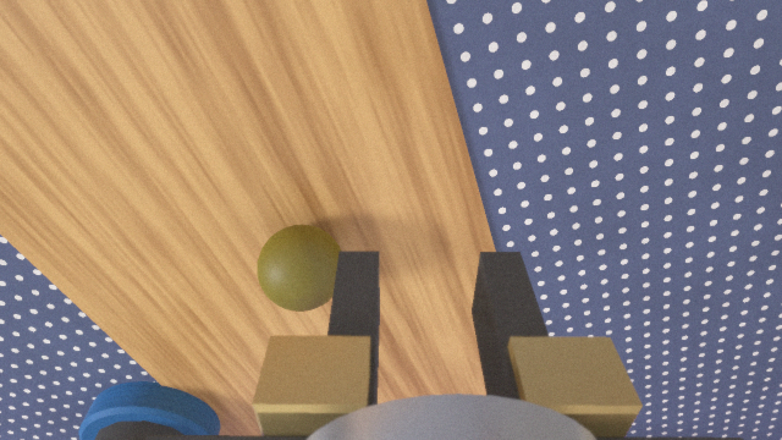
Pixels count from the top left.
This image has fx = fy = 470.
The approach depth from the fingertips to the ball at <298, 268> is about 2.5 in.
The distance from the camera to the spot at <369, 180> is 9.0 in.
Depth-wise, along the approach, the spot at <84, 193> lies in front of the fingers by 3.8 in.
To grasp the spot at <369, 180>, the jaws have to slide left.
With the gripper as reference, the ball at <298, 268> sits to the left.
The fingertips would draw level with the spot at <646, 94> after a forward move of 4.3 in.
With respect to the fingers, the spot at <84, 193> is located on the left.
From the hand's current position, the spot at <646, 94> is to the right.
